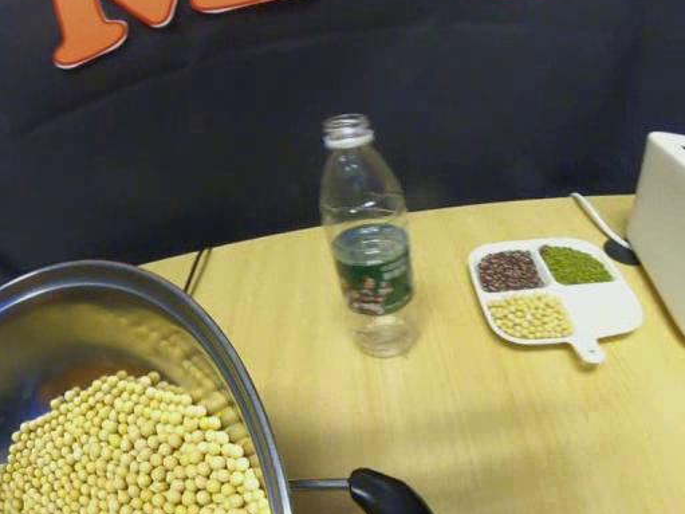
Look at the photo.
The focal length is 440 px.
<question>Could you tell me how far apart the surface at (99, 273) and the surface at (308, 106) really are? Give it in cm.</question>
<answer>40.2 cm</answer>
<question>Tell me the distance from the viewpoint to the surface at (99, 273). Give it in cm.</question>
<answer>17.7 cm</answer>
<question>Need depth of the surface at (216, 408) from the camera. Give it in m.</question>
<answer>0.181 m</answer>
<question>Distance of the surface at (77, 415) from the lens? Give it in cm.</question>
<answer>19.7 cm</answer>
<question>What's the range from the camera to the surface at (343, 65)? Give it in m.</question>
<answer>0.477 m</answer>
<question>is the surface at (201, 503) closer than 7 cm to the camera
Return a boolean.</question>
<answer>false</answer>
